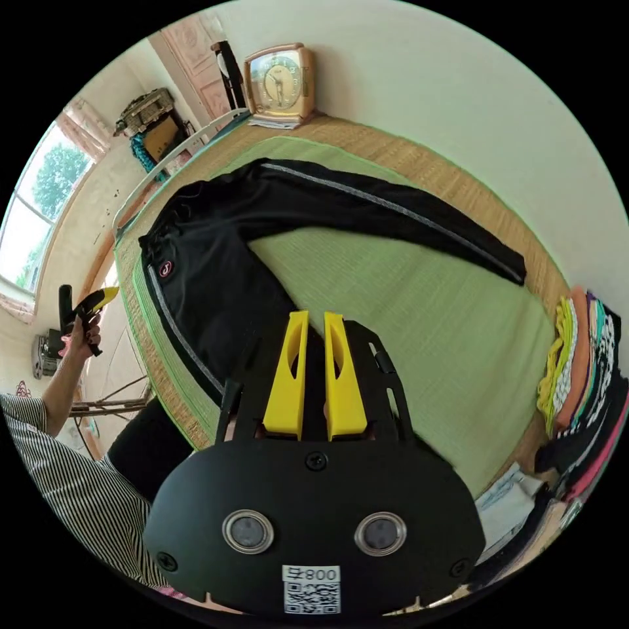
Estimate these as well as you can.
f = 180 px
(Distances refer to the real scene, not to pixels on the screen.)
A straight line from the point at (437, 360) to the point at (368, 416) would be 8.8 inches long.
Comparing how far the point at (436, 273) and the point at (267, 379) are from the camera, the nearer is the point at (267, 379).
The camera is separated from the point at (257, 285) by 10.6 inches.
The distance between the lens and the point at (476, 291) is 9.2 inches.
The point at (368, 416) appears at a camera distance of 2.4 inches.
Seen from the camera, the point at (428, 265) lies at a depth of 10.1 inches.
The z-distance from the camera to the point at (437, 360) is 8.8 inches.
